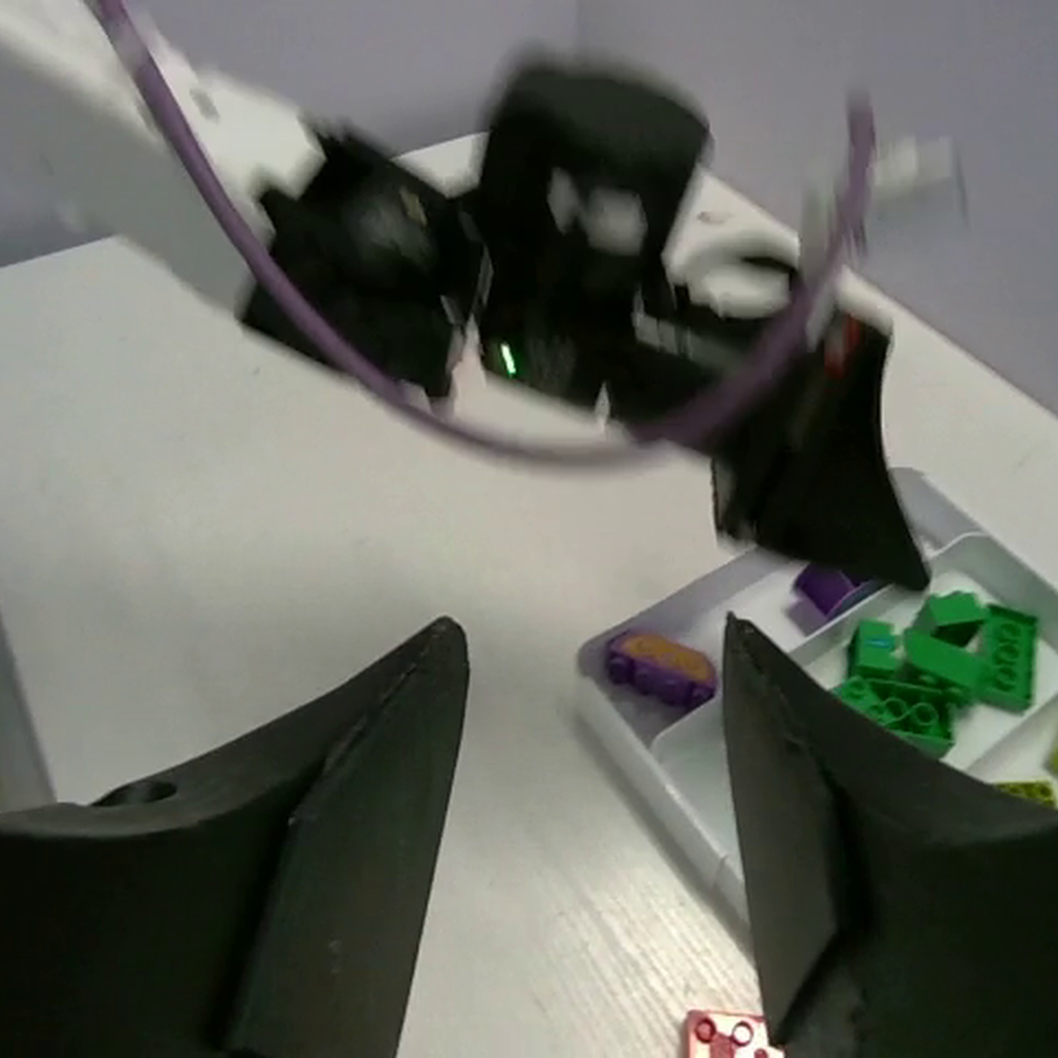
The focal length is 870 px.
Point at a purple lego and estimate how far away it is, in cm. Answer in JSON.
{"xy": [646, 662], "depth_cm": 47.2}
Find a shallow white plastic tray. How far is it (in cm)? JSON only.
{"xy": [666, 750], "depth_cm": 45.9}
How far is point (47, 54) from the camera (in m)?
0.258
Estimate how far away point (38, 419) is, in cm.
62.1
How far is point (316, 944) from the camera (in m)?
0.079
